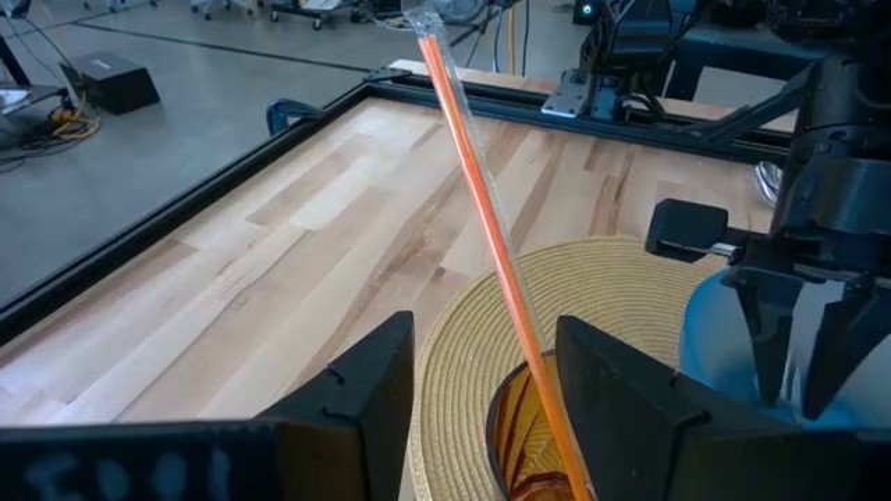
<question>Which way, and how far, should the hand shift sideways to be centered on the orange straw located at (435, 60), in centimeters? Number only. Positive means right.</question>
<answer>-1.7</answer>
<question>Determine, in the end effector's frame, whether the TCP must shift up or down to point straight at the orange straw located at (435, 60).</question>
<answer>up</answer>
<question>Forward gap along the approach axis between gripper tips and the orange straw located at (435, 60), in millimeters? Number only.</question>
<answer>119</answer>
